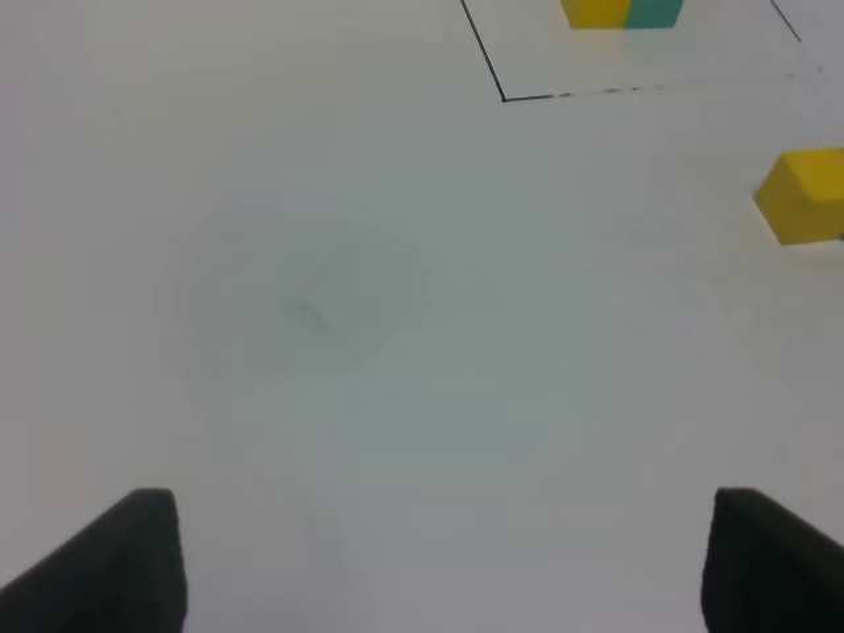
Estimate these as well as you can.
What's the along-axis gap between the gripper tips and the yellow block located at [801, 194] (inches)? No need to be exact. -> approximately 13 inches
Does the end effector have to travel left to line up with the yellow block located at [801, 194]? -> nope
